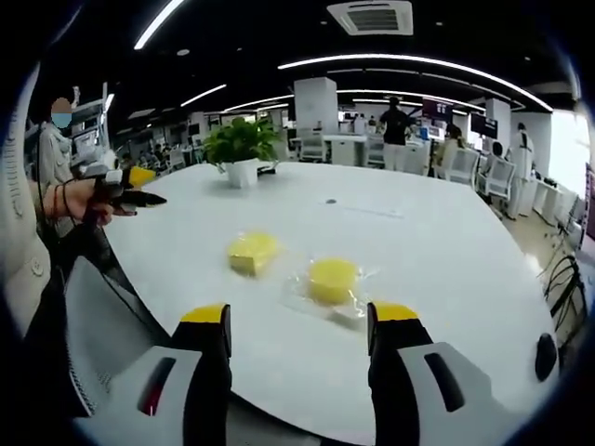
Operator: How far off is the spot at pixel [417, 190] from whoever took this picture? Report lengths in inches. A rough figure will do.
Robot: 30 in
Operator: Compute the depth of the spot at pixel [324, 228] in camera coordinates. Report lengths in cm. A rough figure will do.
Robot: 52 cm
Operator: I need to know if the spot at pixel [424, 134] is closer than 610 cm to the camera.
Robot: yes
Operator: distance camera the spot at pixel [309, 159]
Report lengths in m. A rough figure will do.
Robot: 3.54 m
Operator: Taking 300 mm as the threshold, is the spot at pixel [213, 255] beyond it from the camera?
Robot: yes
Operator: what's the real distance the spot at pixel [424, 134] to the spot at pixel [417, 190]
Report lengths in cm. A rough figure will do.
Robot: 455 cm
